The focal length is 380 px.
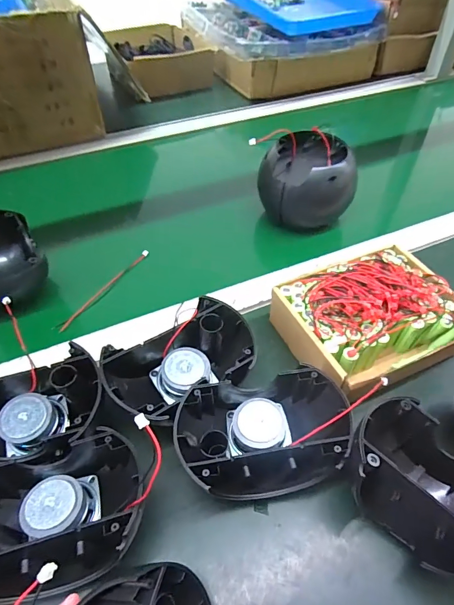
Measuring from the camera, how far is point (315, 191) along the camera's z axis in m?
0.50

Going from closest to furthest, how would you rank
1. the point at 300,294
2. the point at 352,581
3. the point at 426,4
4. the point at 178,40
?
the point at 352,581, the point at 300,294, the point at 426,4, the point at 178,40

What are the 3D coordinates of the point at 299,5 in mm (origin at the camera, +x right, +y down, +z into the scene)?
(157, -615, 906)

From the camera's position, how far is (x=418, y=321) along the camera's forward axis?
35.7 cm

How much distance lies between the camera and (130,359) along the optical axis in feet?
1.13

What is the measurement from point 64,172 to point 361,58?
0.65m

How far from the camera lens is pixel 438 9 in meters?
0.86

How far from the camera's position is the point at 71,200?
0.77 m

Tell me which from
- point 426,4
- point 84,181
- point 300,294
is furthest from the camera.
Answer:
point 426,4

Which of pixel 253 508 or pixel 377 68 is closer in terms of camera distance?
pixel 253 508

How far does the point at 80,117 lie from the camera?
0.70 m

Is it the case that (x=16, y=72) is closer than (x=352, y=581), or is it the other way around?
(x=352, y=581)

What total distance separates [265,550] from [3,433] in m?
0.23

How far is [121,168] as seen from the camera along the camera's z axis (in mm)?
827

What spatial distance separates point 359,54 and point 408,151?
27.8 cm

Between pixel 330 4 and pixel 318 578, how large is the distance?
1.05 m

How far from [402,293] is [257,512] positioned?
0.24m

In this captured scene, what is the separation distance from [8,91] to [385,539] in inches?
31.00

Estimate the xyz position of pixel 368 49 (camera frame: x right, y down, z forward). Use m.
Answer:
(0.295, -0.508, 0.861)

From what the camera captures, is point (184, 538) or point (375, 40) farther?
point (375, 40)

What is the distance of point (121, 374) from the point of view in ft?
1.12

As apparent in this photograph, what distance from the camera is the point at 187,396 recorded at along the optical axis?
29.0 cm

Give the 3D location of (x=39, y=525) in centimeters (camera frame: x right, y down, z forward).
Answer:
(-12.9, 15.5, 24.2)
